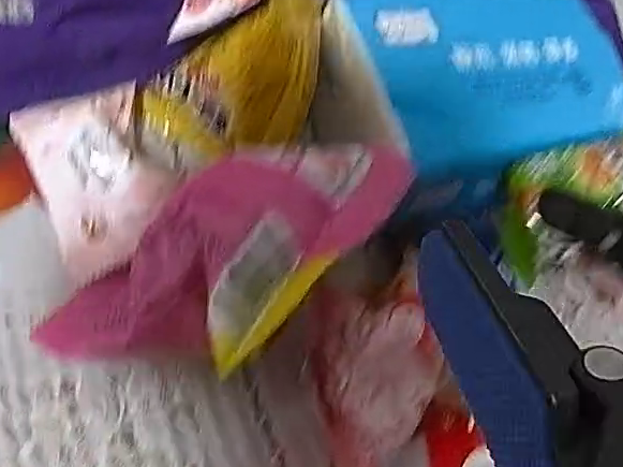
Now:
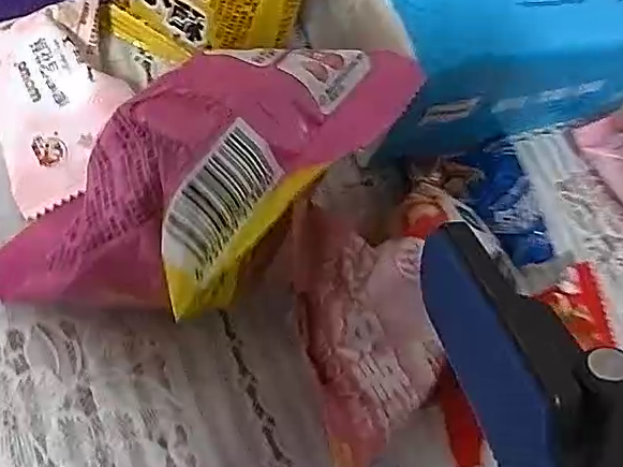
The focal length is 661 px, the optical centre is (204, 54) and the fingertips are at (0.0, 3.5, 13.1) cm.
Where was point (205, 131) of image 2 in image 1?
[241, 227]
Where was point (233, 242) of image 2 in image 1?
[264, 315]
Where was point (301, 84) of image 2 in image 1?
[316, 183]
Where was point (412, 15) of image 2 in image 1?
[408, 117]
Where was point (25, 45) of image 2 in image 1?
[73, 134]
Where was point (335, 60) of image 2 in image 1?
[343, 161]
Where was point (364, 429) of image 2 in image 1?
[363, 459]
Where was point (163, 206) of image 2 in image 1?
[208, 288]
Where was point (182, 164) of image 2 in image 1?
[224, 255]
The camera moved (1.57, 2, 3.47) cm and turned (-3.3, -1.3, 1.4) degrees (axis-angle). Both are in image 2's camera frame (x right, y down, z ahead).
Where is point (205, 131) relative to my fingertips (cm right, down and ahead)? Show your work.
Match in image 1: (241, 227)
Lens distortion: small
With the camera's turn undone = (241, 227) rotated by (3.3, 1.3, -1.4) degrees = (259, 186)
Parallax in y = 186 - 131 = 55 px
Pixels from centre = 186 - 54 = 132 px
Depth = (focal length * move down - pixels from centre * move ahead) / parallax = (661 * 2 - 132 * 3.47) / 55 = (1322 - 458.04) / 55 = 863.96 / 55 = 15.7 cm
Right of the camera = (x - centre x) * depth / focal length = (205 - 204) * 15.7 / 661 = 0.0 cm
Down from the camera = (y - centre y) * depth / focal length = (131 - 54) * 15.7 / 661 = 1.8 cm
Offset = (right, down, depth) - fingertips = (0.0, 1.8, 15.7) - (0.0, 3.5, 13.1) = (0.0, -1.7, 2.6) cm
Between the fingers? no
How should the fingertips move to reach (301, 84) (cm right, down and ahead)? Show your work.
Match in image 1: (316, 183)
Lens distortion: too large to triangulate
Depth ≈ 16.8 cm
Right of the camera = (x - centre x) * depth / focal length = (301 - 204) * 16.8 / 661 = 2.5 cm
Down from the camera = (y - centre y) * depth / focal length = (84 - 54) * 16.8 / 661 = 0.8 cm
Offset = (right, down, depth) - fingertips = (2.5, 0.8, 16.8) - (0.0, 3.5, 13.1) = (2.5, -2.7, 3.7) cm
Between the fingers? no
